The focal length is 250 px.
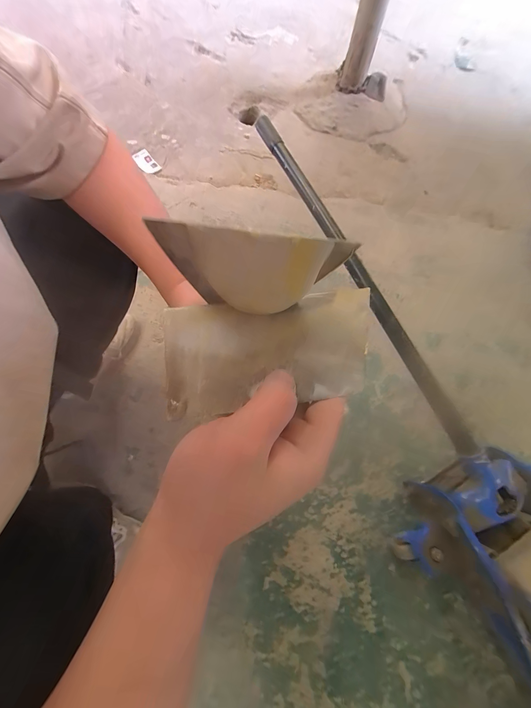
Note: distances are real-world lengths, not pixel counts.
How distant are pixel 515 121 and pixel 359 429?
6.320 ft

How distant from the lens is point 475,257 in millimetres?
832

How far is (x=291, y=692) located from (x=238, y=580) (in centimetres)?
20.0

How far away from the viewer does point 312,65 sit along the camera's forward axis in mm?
1398

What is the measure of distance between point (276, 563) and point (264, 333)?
23.63 inches

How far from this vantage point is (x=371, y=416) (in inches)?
26.03

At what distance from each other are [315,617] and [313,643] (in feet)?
0.129

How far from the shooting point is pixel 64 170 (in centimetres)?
26.1

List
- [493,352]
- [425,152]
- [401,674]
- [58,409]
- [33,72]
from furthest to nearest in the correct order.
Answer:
[425,152] → [493,352] → [58,409] → [401,674] → [33,72]

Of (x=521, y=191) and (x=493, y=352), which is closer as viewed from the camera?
(x=493, y=352)

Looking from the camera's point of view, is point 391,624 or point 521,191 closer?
point 391,624

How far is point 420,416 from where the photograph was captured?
0.649m

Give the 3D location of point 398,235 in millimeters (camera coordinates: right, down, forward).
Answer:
(518, -461, 966)

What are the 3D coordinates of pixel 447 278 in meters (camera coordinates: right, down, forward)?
(0.594, -0.245, 0.809)

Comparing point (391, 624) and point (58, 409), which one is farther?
point (58, 409)

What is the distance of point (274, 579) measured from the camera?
0.530m

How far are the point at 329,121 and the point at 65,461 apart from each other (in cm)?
177.0

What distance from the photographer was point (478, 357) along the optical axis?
29.17 inches

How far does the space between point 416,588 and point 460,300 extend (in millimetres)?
769

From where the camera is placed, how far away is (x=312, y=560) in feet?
1.779

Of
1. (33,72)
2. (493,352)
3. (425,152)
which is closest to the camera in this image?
(33,72)

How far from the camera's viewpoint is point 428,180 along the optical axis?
1105 millimetres

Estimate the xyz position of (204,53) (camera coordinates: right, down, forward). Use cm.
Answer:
(-34.4, -170.6, 140.8)
